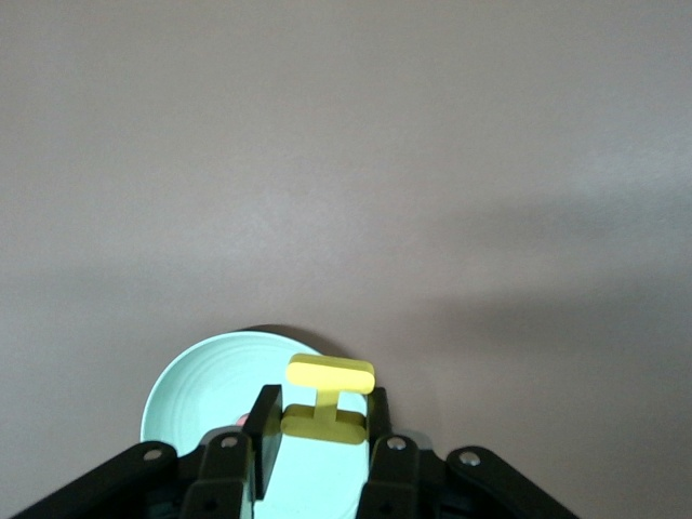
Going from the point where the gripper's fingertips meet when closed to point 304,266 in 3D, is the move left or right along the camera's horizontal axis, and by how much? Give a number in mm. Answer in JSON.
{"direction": "left", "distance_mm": 25}

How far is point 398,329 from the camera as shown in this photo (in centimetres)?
32.3

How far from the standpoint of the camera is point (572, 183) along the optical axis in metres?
0.293

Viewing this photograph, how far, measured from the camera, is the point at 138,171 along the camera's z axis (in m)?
0.349

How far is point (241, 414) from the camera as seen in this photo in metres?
0.346

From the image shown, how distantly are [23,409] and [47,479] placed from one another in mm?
70

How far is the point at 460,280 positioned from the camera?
31.2 centimetres

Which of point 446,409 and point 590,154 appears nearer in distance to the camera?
point 590,154

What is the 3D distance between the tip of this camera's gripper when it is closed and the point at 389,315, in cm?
16.6

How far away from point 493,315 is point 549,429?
0.313 ft

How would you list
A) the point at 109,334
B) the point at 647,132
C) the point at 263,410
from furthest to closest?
the point at 109,334
the point at 647,132
the point at 263,410

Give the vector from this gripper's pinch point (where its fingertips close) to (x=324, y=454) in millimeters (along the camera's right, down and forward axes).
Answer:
(-9, 91, 171)

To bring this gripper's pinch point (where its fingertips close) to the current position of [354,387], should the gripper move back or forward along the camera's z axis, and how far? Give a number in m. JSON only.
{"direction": "back", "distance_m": 0.020}

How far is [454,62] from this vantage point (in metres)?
0.300

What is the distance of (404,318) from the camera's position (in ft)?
1.054

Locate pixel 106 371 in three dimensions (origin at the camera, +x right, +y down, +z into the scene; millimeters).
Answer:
(-217, 96, 371)

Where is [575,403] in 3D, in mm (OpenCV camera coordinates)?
(166, 102, 305)

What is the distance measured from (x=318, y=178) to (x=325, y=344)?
130 mm

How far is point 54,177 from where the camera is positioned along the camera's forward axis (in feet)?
1.193

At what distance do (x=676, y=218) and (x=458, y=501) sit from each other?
11.05 inches

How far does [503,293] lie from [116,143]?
336 mm

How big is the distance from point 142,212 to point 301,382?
27.3cm

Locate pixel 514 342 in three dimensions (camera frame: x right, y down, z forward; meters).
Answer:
(0.122, 0.058, 0.309)

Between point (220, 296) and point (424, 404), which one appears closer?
point (424, 404)

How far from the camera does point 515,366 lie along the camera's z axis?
310 mm

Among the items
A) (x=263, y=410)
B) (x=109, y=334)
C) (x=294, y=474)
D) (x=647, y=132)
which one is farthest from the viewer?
(x=109, y=334)

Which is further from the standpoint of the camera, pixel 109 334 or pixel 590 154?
pixel 109 334
